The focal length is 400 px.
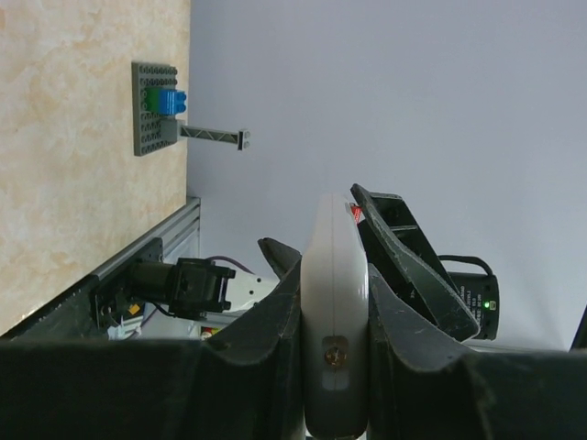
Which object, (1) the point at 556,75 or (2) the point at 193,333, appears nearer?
(1) the point at 556,75

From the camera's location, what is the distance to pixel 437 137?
2.629 feet

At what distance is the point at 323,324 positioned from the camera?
93 millimetres

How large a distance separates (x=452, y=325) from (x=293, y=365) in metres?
0.181

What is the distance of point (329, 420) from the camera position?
9.2cm

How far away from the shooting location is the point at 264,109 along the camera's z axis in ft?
2.724

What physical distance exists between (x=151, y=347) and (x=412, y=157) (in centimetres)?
84.1

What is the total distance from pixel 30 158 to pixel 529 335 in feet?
3.418

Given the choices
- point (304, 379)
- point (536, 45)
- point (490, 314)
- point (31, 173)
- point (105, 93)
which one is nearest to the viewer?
point (304, 379)

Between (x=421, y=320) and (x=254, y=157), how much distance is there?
0.800 meters

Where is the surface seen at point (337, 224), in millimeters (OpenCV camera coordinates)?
(13, 1, 116)

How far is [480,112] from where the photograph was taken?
0.774 m

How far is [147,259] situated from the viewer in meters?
0.644

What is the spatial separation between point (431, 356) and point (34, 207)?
0.448m

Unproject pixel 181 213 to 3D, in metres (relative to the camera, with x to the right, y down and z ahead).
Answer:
(-0.221, -0.014, 0.816)

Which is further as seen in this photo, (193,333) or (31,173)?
(193,333)

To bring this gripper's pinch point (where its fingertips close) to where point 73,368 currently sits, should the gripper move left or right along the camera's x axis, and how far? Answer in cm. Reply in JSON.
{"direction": "left", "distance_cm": 3.4}

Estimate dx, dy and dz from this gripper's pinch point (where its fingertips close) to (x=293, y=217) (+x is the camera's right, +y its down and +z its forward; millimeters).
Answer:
(-14, -25, 751)

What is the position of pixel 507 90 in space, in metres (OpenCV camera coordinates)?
(0.431, -0.262, 0.753)

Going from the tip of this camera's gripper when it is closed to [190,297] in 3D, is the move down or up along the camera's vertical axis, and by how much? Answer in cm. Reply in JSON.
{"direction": "down", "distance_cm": 8.9}

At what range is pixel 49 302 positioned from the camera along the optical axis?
0.465 metres

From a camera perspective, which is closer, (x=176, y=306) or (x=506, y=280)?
(x=176, y=306)

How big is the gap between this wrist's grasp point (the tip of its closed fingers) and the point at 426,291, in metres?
0.103

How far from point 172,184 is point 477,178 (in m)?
0.621

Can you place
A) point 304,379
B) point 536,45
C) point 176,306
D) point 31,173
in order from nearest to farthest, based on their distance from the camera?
point 304,379 → point 31,173 → point 176,306 → point 536,45

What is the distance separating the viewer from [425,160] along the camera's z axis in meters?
0.820

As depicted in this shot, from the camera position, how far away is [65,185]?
1.509ft
